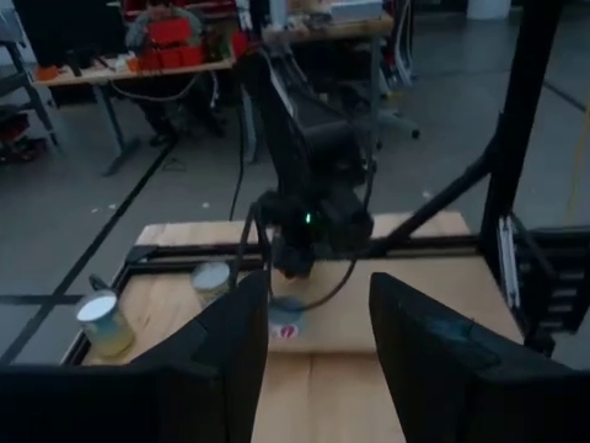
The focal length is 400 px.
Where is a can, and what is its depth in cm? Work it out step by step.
Position in the image: (100, 318)
Edge pixels: (90, 294), (119, 353)
Apparent size = sqrt((119 - 90)^2 + (353 - 294)^2) = 66 px
True size: about 10.9 cm
Depth = focal length * true size / apparent size = 400 * 10.9 / 66 = 66.1 cm
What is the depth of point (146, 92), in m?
3.206
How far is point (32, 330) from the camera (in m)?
1.936
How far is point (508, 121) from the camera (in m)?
0.608
